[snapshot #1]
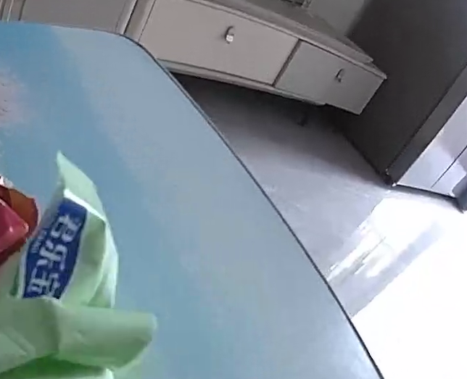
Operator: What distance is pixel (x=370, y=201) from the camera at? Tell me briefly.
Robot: Depth: 1.69 meters.
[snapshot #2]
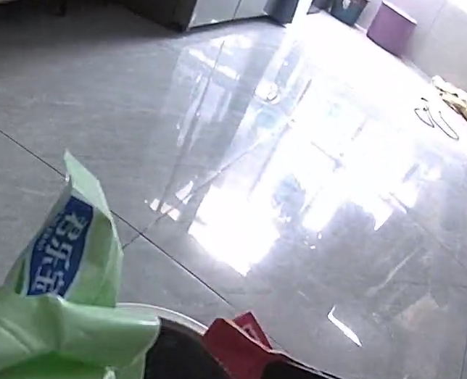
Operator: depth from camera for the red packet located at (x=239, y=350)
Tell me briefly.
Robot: Its depth is about 0.21 meters.
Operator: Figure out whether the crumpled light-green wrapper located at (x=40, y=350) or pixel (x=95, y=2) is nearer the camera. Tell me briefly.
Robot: The crumpled light-green wrapper located at (x=40, y=350) is closer.
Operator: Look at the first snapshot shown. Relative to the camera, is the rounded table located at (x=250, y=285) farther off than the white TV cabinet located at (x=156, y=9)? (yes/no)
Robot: No
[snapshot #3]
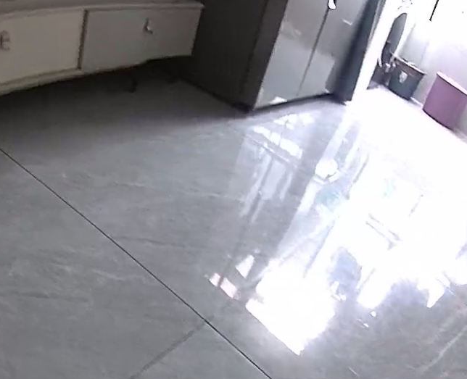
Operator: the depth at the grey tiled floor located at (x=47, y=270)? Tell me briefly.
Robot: About 0.83 meters.
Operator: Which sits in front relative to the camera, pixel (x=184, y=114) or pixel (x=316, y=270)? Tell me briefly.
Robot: pixel (x=316, y=270)
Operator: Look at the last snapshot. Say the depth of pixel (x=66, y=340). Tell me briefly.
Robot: It's roughly 0.71 meters from the lens.
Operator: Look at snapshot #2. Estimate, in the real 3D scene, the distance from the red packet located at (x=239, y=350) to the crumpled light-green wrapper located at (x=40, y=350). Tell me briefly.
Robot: About 0.14 meters.
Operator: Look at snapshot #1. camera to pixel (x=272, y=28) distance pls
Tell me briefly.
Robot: I'd estimate 1.40 meters.
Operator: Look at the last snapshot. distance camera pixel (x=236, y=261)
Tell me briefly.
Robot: Pixel (x=236, y=261) sits about 1.06 meters away.
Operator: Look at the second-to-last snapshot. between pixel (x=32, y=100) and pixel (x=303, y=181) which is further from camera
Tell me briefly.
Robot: Pixel (x=303, y=181) lies farther out.
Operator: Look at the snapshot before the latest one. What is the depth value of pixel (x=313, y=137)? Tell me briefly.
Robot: It's 1.50 meters away.
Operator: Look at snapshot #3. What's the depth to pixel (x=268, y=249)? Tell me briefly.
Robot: Depth: 1.15 meters.
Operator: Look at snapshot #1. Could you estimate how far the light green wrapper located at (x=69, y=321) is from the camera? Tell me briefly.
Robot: Estimated at 0.09 meters.
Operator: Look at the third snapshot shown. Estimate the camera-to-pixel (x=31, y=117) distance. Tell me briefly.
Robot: Maybe 1.31 meters.
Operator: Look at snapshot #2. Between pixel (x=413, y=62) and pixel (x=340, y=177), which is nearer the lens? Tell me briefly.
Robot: Pixel (x=340, y=177) is nearer the lens.
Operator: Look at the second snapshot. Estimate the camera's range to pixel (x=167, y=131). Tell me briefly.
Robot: Around 1.15 meters.
